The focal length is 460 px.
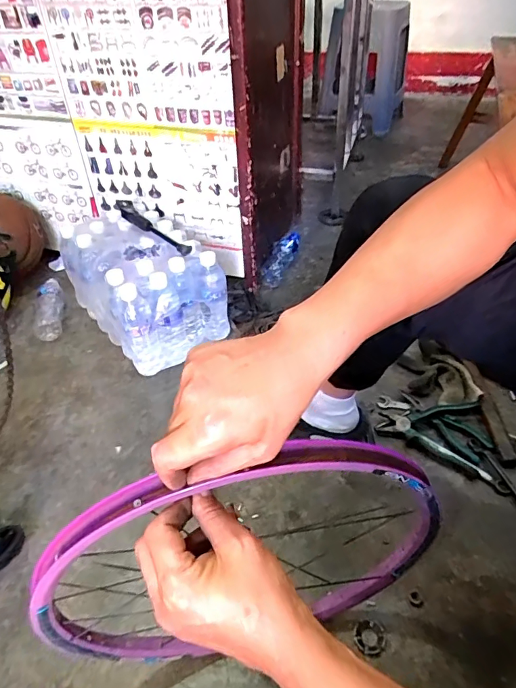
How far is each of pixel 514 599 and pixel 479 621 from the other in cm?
6.9

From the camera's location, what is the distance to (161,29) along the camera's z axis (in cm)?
87.9

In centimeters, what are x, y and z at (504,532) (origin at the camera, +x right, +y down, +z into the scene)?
(38.7, 29.7, 72.4)

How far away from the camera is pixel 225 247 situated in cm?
119.1

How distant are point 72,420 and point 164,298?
0.306m

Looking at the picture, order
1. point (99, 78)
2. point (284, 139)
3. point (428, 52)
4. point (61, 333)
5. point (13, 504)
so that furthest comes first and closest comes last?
1. point (428, 52)
2. point (284, 139)
3. point (61, 333)
4. point (99, 78)
5. point (13, 504)

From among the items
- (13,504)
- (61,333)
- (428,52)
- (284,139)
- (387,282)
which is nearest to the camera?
(387,282)

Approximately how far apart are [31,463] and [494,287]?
0.809m

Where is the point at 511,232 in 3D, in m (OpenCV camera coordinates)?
(0.204, -0.090, 0.371)

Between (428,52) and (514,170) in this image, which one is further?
(428,52)

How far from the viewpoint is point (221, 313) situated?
41.56 inches

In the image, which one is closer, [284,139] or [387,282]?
[387,282]

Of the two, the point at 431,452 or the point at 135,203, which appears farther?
the point at 135,203

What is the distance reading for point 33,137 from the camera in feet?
3.690

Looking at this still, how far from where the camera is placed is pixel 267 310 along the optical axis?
1.148 metres

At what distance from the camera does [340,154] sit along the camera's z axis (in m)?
1.365

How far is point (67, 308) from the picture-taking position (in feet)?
3.825

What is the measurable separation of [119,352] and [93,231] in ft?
0.912

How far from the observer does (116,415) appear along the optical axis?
0.915m

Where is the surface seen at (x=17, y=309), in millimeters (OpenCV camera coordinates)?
(-635, -92, 1216)

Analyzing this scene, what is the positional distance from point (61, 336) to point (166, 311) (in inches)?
13.80

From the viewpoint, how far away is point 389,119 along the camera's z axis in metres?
2.069

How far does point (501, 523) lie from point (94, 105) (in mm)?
1153
